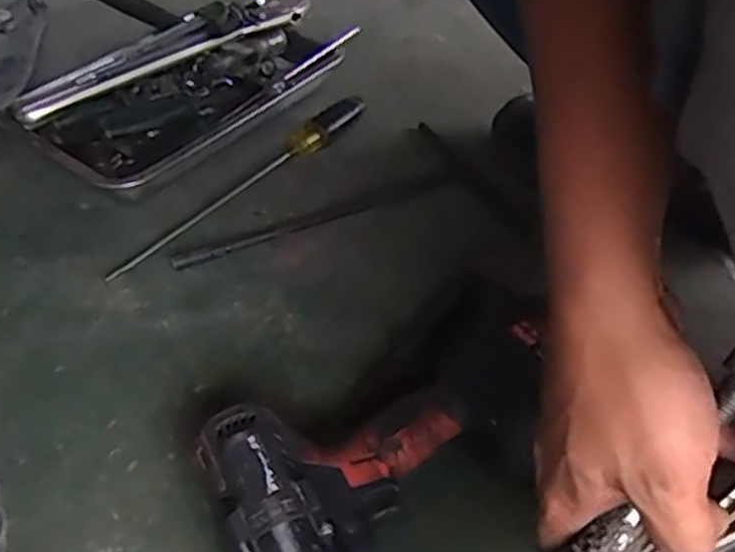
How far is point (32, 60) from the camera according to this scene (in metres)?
0.92

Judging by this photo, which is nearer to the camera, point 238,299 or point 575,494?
point 575,494

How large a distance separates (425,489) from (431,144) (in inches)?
17.17

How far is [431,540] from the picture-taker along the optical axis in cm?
47.2

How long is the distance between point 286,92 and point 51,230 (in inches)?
11.32

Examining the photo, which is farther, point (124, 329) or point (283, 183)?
point (283, 183)

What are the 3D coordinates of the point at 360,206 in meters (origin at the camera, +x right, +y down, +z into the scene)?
(-0.007, -0.067, 0.732)

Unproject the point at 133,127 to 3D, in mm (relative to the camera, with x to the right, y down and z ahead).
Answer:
(-242, -153, 769)

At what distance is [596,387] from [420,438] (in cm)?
22.1

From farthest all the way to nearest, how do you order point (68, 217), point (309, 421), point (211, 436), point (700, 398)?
point (68, 217)
point (309, 421)
point (211, 436)
point (700, 398)

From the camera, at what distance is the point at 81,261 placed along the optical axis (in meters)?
0.70

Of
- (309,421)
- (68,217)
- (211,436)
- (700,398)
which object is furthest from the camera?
(68,217)

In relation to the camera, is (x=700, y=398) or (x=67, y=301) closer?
(x=700, y=398)

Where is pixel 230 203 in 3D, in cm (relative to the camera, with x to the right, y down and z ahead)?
(-13.4, -7.1, 73.3)

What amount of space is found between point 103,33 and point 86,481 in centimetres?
77.4

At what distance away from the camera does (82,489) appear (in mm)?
524

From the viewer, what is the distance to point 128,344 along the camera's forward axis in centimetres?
62.7

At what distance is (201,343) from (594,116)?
1.338 ft

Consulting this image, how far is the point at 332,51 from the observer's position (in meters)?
0.87

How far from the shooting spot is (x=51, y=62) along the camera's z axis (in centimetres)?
97.0

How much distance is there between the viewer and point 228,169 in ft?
2.65

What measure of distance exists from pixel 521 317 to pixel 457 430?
0.284 ft

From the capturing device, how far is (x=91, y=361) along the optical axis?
2.010 ft
